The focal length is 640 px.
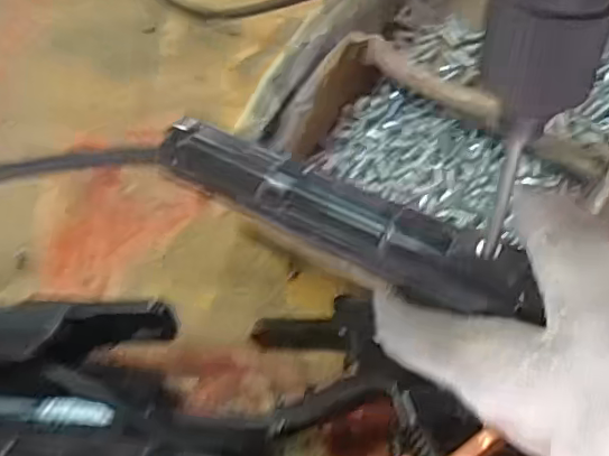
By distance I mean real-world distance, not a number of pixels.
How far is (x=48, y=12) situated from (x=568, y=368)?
39.1cm

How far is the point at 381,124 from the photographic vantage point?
34.3 cm

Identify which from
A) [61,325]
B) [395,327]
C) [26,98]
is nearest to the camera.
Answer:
[395,327]

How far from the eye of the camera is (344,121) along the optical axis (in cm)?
34.8

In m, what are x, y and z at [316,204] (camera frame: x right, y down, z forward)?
(0.005, -0.009, 0.238)

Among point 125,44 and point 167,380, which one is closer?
point 167,380

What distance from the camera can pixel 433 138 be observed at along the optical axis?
0.33 m

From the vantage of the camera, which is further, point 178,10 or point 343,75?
point 178,10

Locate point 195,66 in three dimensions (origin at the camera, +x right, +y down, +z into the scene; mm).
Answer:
(-66, -99, 401)

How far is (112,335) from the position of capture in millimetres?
281

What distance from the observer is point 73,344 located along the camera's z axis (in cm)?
27.6

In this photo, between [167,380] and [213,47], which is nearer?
[167,380]

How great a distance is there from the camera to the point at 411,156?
33.2 centimetres

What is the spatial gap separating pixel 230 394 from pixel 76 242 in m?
0.12

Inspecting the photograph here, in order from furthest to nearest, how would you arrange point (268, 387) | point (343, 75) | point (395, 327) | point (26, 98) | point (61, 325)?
point (26, 98), point (343, 75), point (268, 387), point (61, 325), point (395, 327)

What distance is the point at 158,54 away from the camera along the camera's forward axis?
0.41 m

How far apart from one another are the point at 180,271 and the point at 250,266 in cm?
3.7

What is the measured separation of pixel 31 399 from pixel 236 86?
0.20 metres

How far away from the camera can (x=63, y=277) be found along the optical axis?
0.35 meters

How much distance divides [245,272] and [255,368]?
0.05m

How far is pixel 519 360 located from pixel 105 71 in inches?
12.36

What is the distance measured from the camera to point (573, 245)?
0.629 ft

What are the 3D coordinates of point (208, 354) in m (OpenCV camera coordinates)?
(-0.046, 0.061, 0.313)
